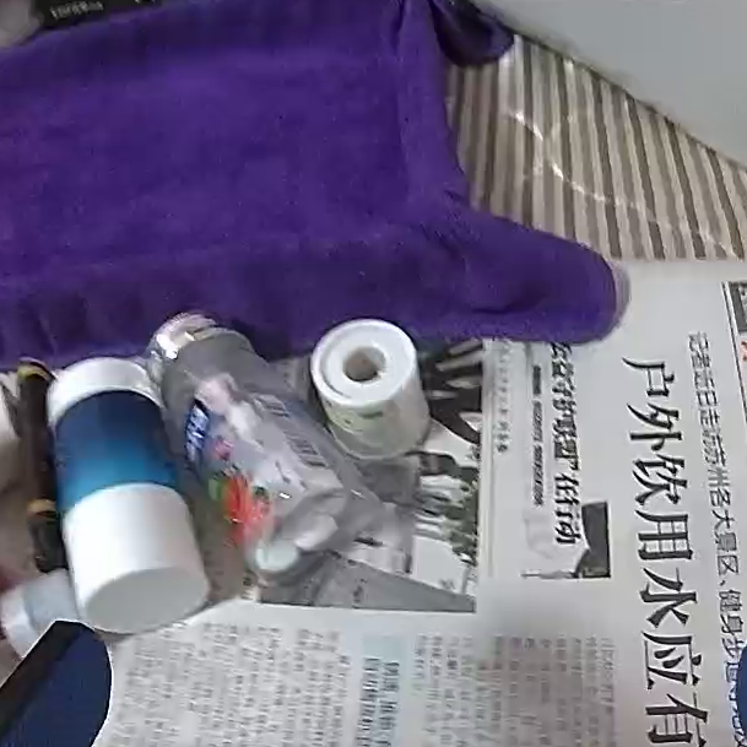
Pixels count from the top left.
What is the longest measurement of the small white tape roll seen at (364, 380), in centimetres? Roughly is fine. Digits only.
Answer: 4
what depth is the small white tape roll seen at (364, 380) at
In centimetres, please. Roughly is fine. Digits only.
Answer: 21
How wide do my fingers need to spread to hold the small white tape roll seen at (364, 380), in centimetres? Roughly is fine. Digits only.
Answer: 3
